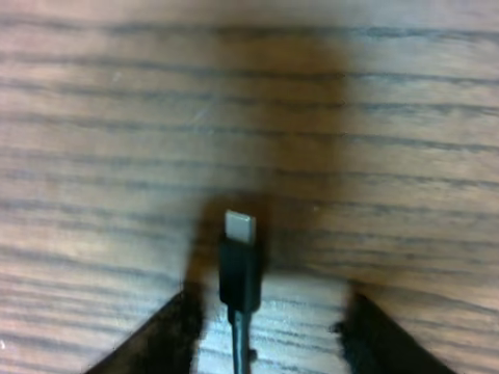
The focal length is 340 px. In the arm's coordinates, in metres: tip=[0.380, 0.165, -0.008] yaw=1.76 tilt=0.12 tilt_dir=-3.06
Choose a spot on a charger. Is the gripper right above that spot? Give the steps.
Charger: at (241, 259)
Going straight down, the gripper lands at: (277, 302)
Offset right in the picture ≈ -0.010 m
Offset up in the picture ≈ 0.017 m
Picture right, in the arm's axes = (cos(yaw), sin(yaw)) = (cos(1.76), sin(1.76)) = (-0.188, 0.982)
Picture up, in the arm's axes = (-sin(yaw), cos(yaw)) = (-0.982, -0.188)
Move = offset right × picture right + offset up × picture up = -0.010 × (-0.188, 0.982) + 0.017 × (-0.982, -0.188) = (-0.015, -0.013) m
New position = tip + move = (0.380, 0.165) + (-0.015, -0.013) = (0.365, 0.152) m
Distance to move = √((-0.015)² + (-0.013)²) = 0.01985 m
Lined up (within 0.02 m)? 0.01985 < 0.02, so yes
